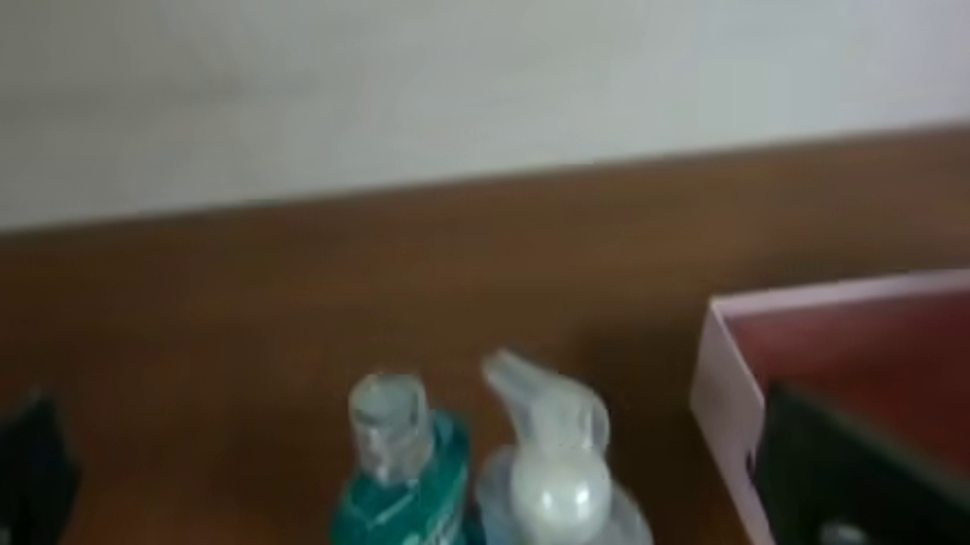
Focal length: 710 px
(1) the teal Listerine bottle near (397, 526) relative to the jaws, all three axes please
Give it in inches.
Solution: 0.3 inches to the left, 7.1 inches down and 4.9 inches forward from the fingertips.
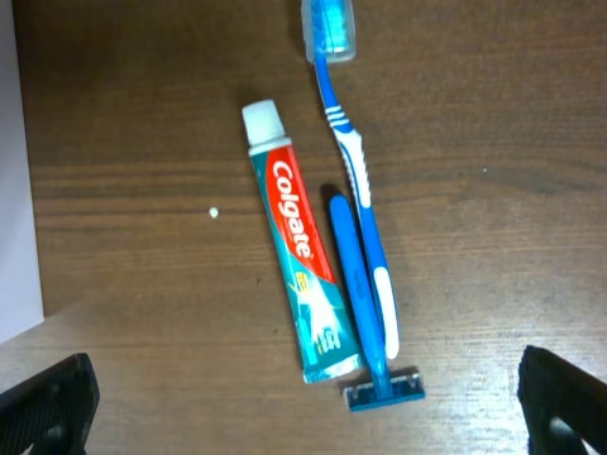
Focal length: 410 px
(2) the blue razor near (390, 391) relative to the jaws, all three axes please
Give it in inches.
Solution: 2.0 inches to the right, 3.8 inches down and 3.5 inches forward from the fingertips.
